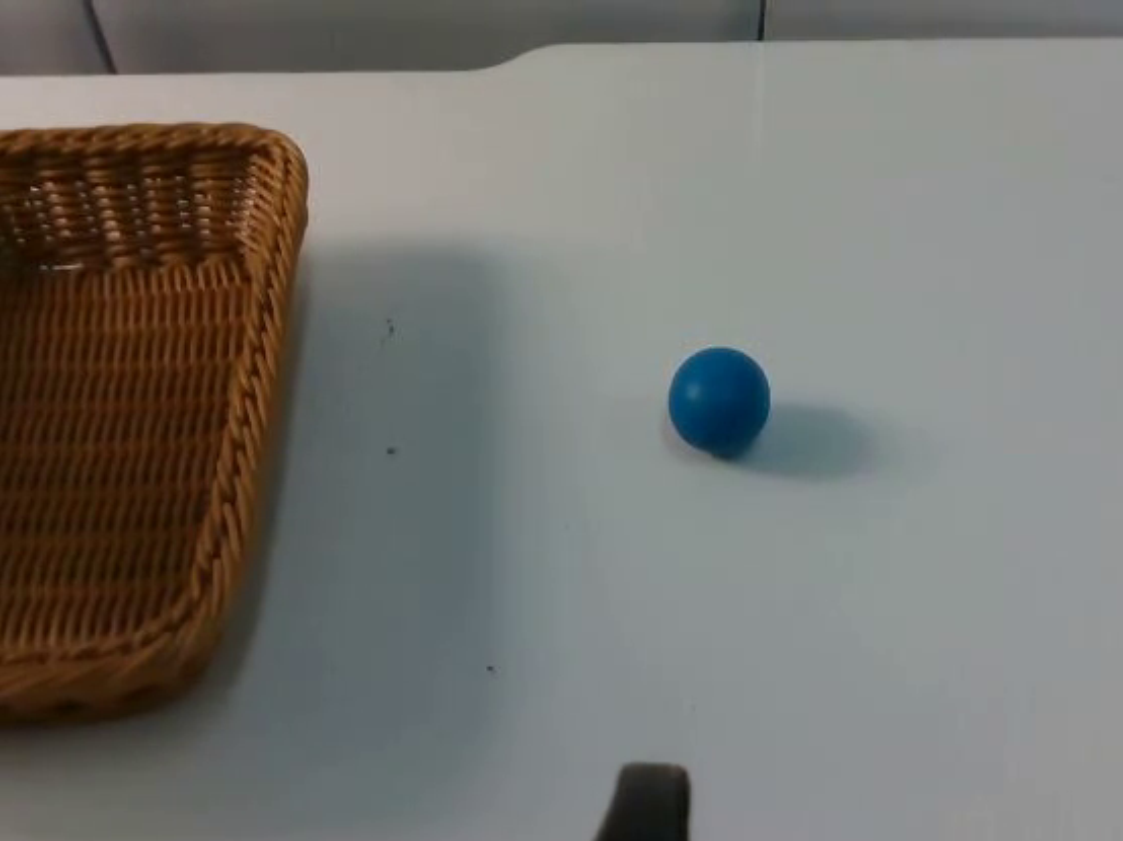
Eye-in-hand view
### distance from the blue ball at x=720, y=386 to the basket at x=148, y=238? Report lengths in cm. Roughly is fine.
Approximately 26 cm.

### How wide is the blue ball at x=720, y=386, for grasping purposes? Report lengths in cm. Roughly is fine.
Approximately 4 cm.

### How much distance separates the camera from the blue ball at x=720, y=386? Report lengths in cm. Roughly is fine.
Approximately 48 cm.

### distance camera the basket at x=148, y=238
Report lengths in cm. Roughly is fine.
Approximately 54 cm.

